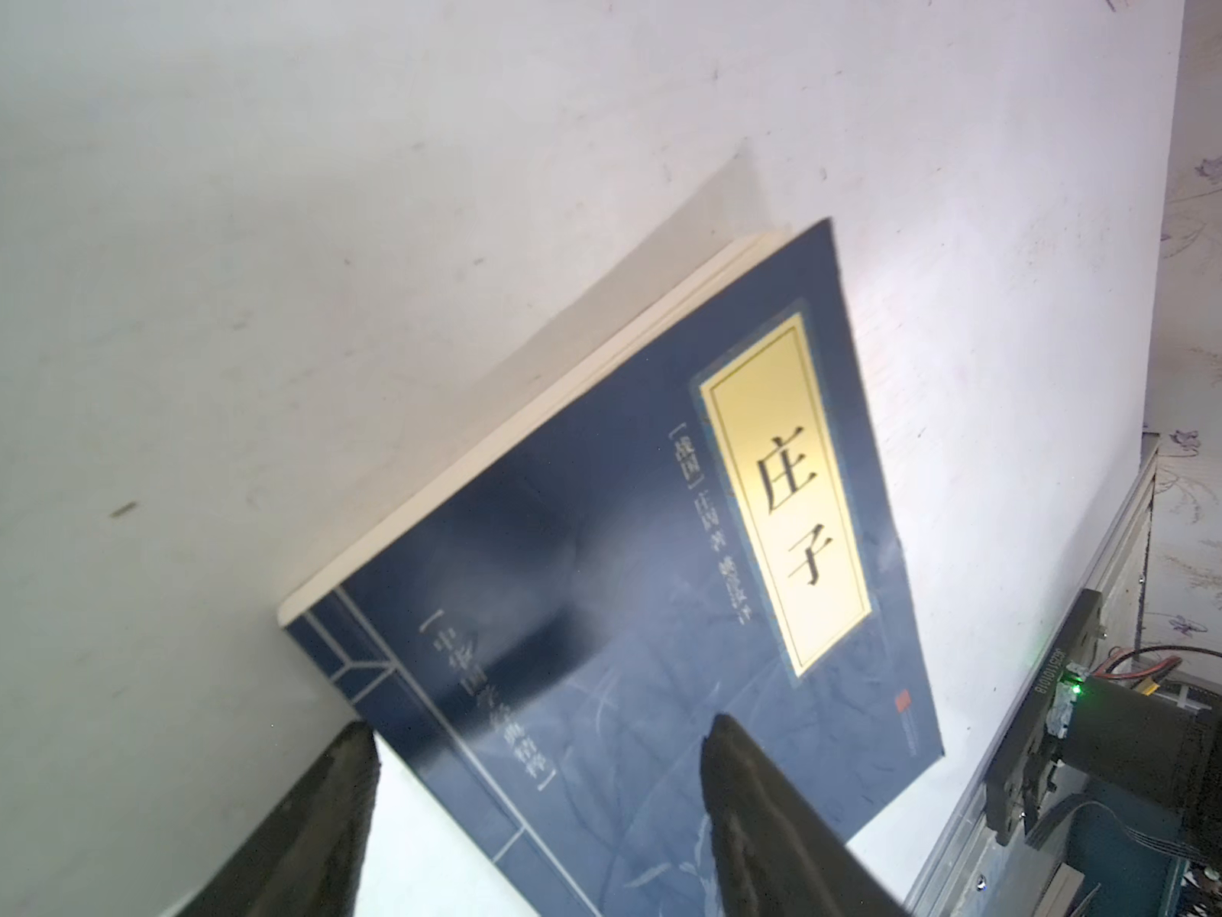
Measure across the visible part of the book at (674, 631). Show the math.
Actual size ~ 13.3 cm
Edges: (449, 813), (879, 466)
Size in pixels = sqrt((879 - 449)**2 + (813 - 466)**2) = 553 px
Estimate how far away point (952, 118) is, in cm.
18.2
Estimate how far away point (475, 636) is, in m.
0.095
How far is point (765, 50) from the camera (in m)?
0.125
